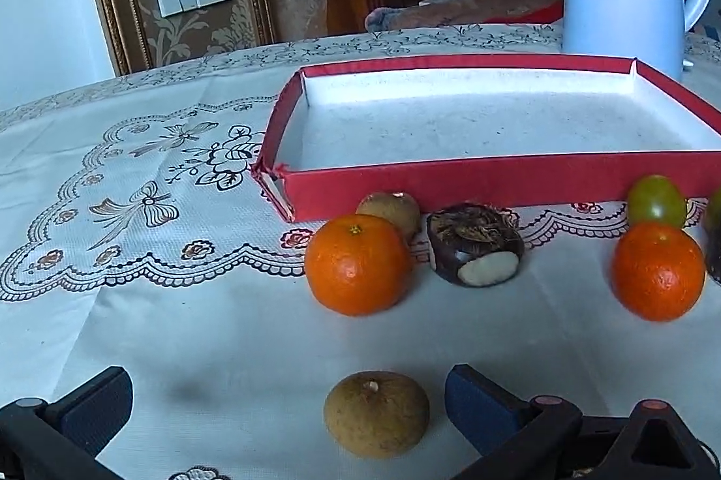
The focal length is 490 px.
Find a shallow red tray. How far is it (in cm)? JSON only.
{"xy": [498, 189], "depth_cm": 23.2}
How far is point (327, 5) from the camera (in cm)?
121.1
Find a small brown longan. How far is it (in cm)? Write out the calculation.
Position in the image: (377, 422)
Endpoints: (323, 415), (430, 415)
Size in pixels = 430 - 323 = 107 px
Real size ≈ 3.1 cm
Depth = focal length * real size / size in pixels = 490 * 3.1 / 107 = 14.2 cm
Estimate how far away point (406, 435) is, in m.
0.130
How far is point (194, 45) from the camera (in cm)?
97.8
